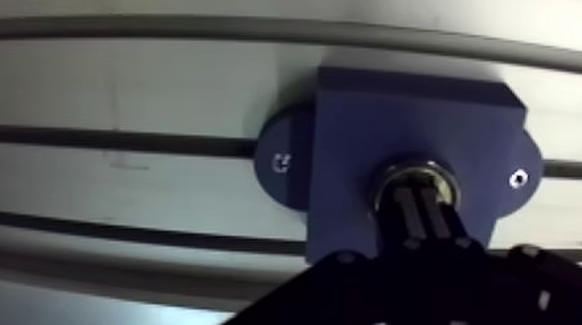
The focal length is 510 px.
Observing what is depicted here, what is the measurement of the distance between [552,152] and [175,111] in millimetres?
160

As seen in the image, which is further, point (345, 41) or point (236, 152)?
point (236, 152)

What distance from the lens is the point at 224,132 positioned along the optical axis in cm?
20.2

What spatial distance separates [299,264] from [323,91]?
0.330 feet

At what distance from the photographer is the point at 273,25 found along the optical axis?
0.186 meters

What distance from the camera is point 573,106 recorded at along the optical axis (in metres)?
0.187

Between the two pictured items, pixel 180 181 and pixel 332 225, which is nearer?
pixel 332 225

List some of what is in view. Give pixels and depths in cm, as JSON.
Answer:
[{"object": "blue-grey housing", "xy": [408, 118], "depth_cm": 16.8}, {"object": "metal bearing", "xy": [405, 173], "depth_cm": 17.3}]

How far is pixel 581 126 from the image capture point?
0.191 meters

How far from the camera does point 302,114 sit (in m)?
0.187

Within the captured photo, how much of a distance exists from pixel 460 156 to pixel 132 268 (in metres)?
0.167

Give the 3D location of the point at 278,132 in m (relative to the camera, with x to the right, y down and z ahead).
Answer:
(-0.005, -0.011, 0.192)

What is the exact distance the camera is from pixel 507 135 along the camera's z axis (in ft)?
0.554

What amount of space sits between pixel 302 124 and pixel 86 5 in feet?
0.315

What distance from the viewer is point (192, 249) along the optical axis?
0.235 m

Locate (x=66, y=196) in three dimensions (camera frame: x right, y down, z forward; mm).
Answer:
(-106, 16, 224)

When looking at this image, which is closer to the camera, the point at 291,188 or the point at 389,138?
the point at 389,138

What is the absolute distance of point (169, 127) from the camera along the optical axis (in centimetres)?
20.3
